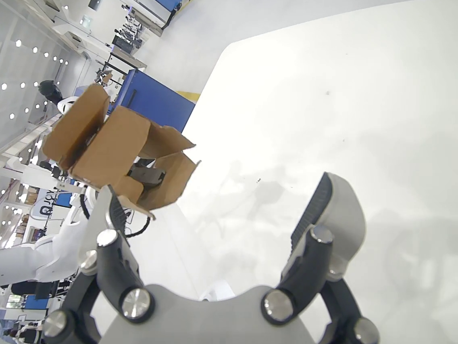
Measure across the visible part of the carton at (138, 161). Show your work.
Physical size ≈ 13.0 cm
Edges: (62, 117), (185, 188)
Apparent size = √((185 − 62)² + (188 − 117)²) = 142 px
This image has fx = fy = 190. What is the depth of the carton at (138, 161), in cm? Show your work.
Distance from the camera = focal length × physical size ÷ apparent size = 190 × 13.0 ÷ 142 = 17.4 cm
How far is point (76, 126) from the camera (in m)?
0.159
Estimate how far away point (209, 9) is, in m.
3.110
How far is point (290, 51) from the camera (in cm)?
46.0
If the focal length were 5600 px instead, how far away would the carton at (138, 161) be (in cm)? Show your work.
Distance from the camera = focal length × physical size ÷ apparent size = 5600 × 13.0 ÷ 142 = 512.7 cm
